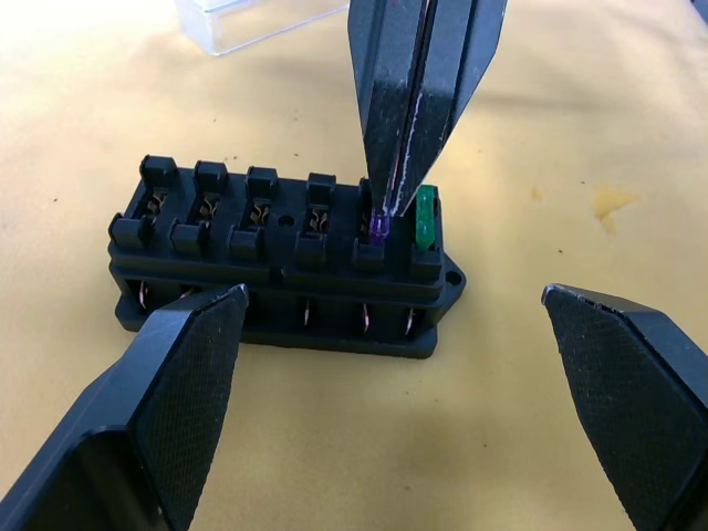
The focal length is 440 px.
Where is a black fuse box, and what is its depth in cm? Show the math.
Position in the image: (205, 227)
Endpoints: (111, 239), (464, 277)
Size in pixels = √((464 - 111)² + (277 - 239)²) = 355 px
Actual size ≈ 10.2 cm
Depth = focal length × actual size / size in pixels = 440 × 10.2 / 355 = 12.6 cm
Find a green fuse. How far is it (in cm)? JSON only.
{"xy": [426, 205], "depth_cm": 12.3}
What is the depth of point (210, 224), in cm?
12.3
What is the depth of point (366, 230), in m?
0.122
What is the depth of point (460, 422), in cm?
12.1
